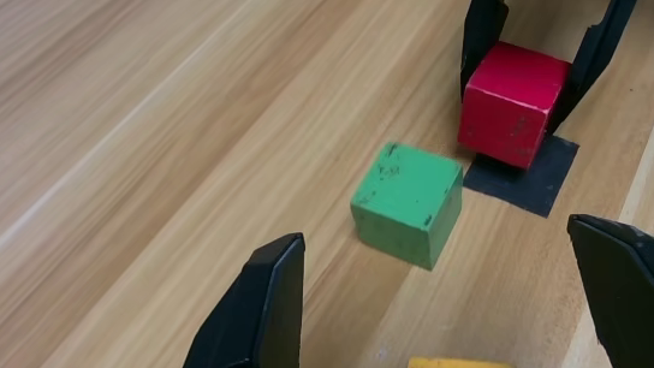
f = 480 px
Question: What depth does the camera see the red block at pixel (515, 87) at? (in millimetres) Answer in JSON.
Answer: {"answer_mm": 219}

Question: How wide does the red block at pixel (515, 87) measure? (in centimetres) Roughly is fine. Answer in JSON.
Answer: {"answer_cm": 4}

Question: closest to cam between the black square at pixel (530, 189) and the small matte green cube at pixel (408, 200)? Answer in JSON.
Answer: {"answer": "small matte green cube"}

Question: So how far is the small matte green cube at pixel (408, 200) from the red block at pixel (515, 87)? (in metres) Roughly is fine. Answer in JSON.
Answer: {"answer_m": 0.07}

